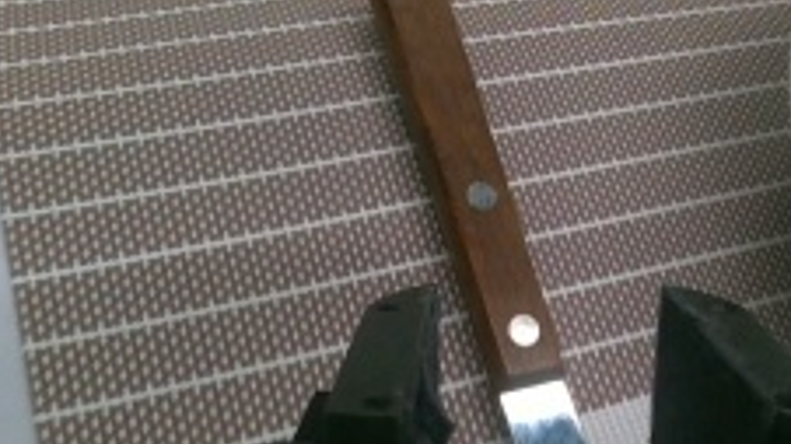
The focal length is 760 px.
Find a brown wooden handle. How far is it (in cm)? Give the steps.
Location: (481, 222)
Edges: (429, 177), (495, 155)
Size in pixels = √((495 - 429)² + (177 - 155)²) = 70 px
Physical size ≈ 1.4 cm
Distance from the camera = focal length × physical size / size in pixels = 760 × 1.4 / 70 = 15.2 cm
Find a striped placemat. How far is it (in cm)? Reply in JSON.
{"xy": [211, 190], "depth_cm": 14.6}
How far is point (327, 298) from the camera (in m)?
0.142
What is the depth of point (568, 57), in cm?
17.6
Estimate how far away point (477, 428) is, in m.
0.139
